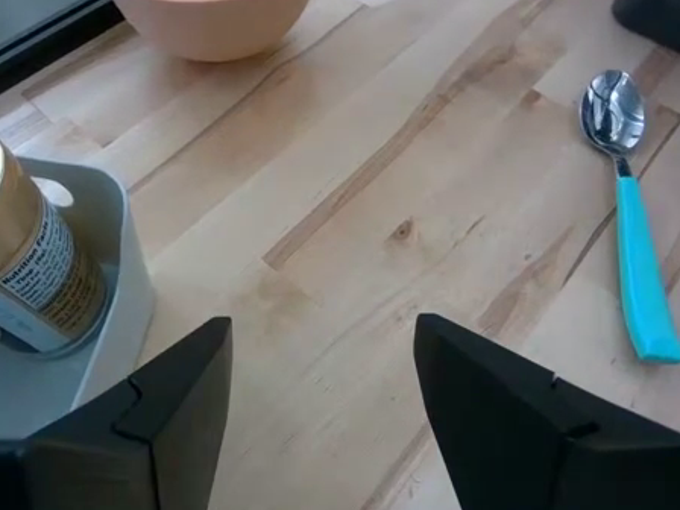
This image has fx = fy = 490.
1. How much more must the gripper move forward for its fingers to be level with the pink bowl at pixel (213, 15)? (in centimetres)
It's 21.3 centimetres.
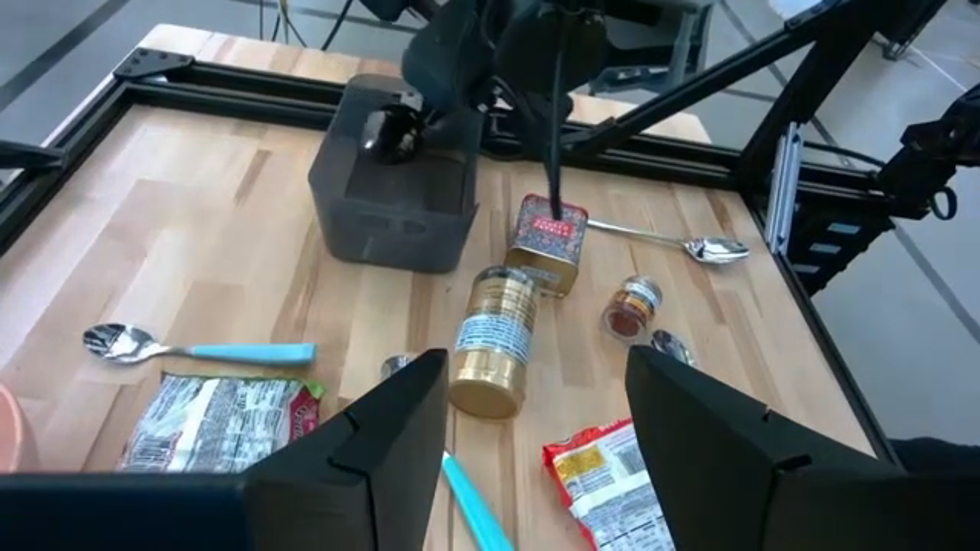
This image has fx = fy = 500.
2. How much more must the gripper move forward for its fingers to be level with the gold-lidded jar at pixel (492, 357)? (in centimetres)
It's 20.9 centimetres.
